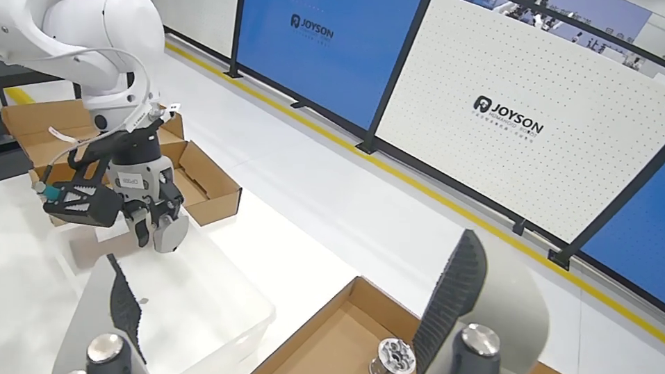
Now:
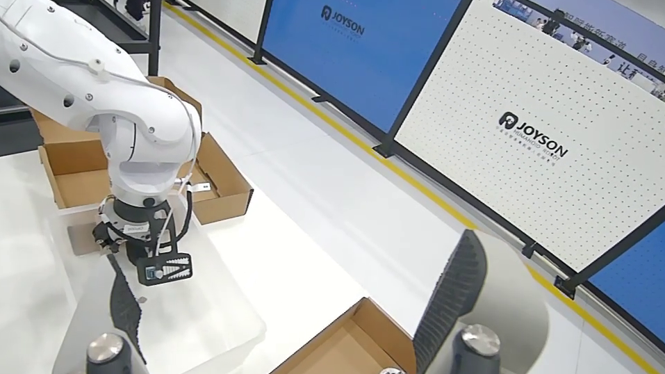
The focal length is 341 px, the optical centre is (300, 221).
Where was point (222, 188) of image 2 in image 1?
[211, 191]
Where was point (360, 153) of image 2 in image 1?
[343, 152]
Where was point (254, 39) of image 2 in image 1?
[228, 54]
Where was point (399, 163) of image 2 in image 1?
[383, 158]
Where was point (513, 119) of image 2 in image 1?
[487, 102]
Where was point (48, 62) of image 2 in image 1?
moved
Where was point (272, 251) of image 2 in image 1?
[266, 245]
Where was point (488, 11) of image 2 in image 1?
[451, 2]
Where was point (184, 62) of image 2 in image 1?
[162, 83]
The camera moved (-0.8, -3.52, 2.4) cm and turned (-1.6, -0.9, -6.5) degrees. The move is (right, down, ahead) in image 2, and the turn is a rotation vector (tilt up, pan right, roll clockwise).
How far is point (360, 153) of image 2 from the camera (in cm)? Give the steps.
Match in image 1: (343, 152)
Lens distortion: small
Without the rotation = (343, 152) rotated by (1.6, 0.9, 6.5) degrees = (357, 148)
Disparity in y = 148 − 153 = -5 px, too small to triangulate
Depth by eye ≈ 217.9 cm
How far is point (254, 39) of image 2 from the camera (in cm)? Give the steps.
Match in image 1: (228, 54)
Lens distortion: small
Without the rotation = (228, 54) rotated by (1.6, 0.9, 6.5) degrees = (253, 36)
Disparity in y = 36 − 39 = -3 px, too small to triangulate
Depth by eye ≈ 265.0 cm
